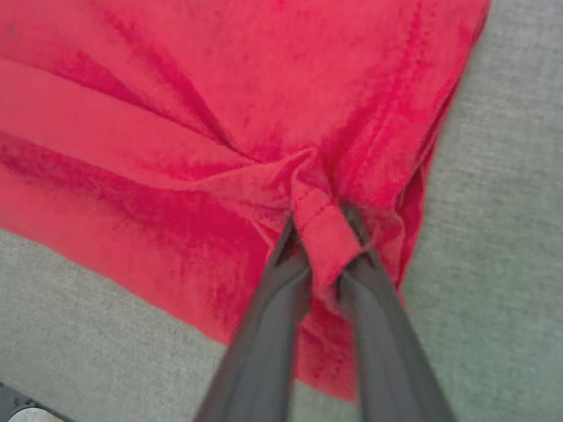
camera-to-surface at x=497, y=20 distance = 96mm
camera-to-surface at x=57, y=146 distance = 132mm
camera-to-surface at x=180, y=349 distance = 125mm
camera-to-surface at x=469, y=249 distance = 97mm
